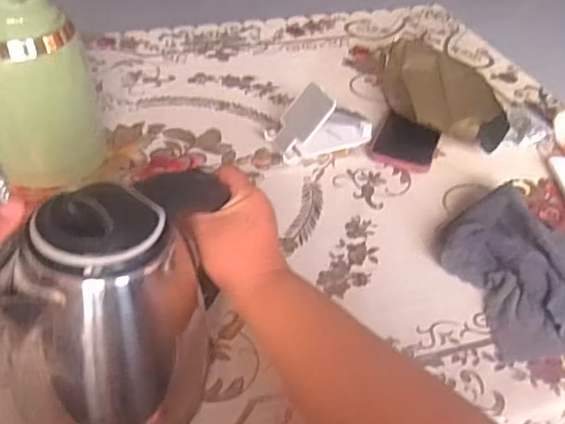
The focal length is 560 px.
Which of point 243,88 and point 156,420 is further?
point 243,88

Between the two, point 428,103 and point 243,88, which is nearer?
point 428,103

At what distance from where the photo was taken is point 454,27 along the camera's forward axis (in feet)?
3.471

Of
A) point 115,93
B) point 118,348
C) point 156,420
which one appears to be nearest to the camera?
point 118,348

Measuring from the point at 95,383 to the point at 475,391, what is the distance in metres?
0.329

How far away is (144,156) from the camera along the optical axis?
28.17 inches

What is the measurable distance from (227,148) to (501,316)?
0.381 metres

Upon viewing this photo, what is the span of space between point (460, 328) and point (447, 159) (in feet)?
0.886

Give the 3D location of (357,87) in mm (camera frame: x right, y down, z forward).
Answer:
(115, -192, 880)

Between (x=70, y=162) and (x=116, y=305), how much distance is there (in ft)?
1.131

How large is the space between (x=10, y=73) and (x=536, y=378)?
602 mm

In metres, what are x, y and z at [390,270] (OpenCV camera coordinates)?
(0.115, 0.062, 0.604)

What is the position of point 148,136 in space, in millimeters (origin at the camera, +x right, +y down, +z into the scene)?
(-178, -101, 746)

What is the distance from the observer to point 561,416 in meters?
0.513

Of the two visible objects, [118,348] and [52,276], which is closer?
[52,276]

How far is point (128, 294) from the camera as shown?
371 millimetres

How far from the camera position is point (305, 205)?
0.668 m

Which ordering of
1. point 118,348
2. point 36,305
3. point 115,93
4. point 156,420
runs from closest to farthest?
point 36,305, point 118,348, point 156,420, point 115,93

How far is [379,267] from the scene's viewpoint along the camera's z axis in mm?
606

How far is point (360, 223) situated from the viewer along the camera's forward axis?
654mm

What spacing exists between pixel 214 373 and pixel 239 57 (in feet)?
1.892

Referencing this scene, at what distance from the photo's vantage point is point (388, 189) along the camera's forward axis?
70.3 centimetres

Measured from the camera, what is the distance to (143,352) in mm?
400
